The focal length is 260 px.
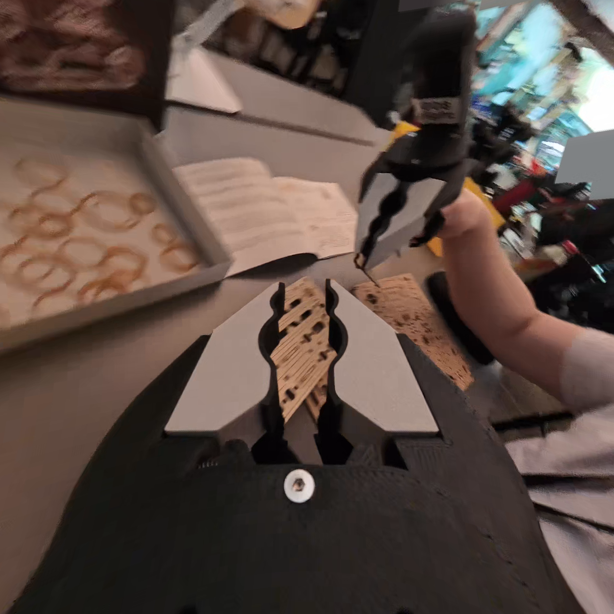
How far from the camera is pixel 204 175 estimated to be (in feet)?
0.94

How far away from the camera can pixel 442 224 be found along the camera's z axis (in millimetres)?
241

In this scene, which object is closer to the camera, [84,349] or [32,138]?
[84,349]

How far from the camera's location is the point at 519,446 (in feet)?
1.02

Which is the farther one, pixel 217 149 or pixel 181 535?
pixel 217 149

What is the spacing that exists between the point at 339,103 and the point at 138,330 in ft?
2.68

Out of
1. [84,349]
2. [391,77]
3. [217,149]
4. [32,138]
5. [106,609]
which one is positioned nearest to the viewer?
[106,609]

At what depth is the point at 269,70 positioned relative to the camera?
220.3 centimetres

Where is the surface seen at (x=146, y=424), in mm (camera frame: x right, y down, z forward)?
(-41, 30, 65)

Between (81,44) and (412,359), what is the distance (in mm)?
319

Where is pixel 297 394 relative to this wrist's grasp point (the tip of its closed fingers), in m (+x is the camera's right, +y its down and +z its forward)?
(-0.007, 0.087, 0.061)

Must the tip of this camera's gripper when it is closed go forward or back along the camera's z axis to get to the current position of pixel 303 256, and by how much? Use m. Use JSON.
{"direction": "forward", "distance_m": 0.176}

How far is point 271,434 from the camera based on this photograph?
189 mm

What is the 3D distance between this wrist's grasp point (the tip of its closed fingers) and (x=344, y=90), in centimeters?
99.8

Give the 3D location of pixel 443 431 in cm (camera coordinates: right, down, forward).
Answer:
(3.4, 3.1, 6.3)

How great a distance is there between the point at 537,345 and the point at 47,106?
0.60 metres

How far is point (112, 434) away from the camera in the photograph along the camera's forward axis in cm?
6.3

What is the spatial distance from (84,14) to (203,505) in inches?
12.35

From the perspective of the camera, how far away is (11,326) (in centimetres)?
13.2

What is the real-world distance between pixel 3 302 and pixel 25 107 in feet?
0.50

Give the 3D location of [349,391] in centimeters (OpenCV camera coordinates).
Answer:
(1.2, 2.4, 7.3)

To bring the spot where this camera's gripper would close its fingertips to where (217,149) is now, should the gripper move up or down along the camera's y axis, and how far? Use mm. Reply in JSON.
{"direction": "up", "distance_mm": 192}

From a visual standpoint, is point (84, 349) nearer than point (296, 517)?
No

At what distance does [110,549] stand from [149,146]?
1.009 ft

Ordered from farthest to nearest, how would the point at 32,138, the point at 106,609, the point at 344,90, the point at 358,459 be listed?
the point at 344,90 > the point at 32,138 > the point at 358,459 > the point at 106,609

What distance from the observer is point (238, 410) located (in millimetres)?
68

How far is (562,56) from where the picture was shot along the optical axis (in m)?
4.17
